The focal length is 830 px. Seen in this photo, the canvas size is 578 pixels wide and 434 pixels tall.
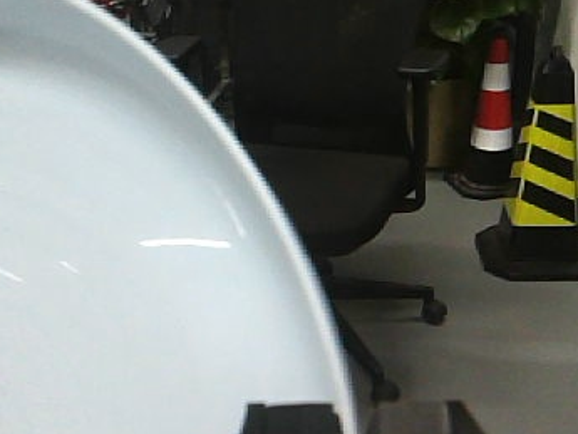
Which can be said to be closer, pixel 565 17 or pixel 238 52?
pixel 238 52

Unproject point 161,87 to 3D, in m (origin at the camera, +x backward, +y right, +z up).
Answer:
(-0.154, -0.023, 0.024)

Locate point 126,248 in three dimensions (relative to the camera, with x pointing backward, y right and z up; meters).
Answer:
(-0.165, -0.031, -0.006)

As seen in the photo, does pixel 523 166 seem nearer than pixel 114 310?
No

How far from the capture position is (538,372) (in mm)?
1873

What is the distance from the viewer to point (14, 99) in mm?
175

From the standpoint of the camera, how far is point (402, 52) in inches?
73.21

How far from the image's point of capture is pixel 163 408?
157mm

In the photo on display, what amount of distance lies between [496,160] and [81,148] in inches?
110.92

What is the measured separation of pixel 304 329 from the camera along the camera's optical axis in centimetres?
14.2

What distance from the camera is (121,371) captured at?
16.1 centimetres

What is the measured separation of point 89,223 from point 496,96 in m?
2.790

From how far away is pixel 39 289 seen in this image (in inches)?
6.66

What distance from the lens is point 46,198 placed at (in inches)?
6.73

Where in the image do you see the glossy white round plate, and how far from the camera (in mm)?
(15, 364), 169 mm

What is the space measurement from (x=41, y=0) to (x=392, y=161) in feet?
5.696

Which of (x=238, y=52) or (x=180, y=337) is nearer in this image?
(x=180, y=337)

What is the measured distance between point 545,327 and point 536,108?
0.606m
